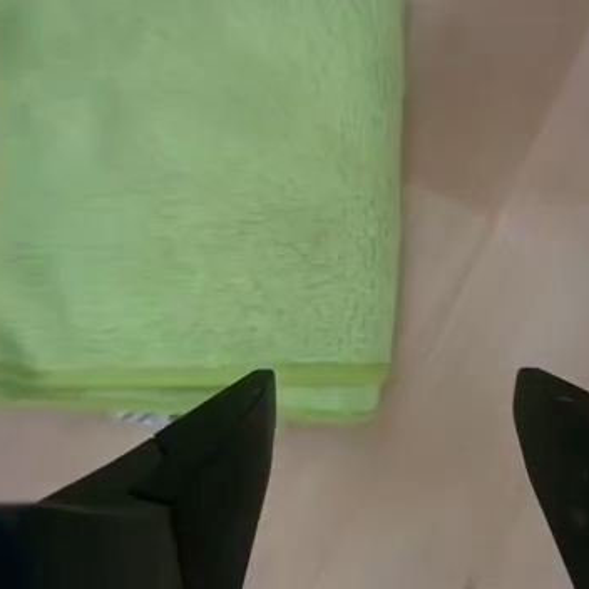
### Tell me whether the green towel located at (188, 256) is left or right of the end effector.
left

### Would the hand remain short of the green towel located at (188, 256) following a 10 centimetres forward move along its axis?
no

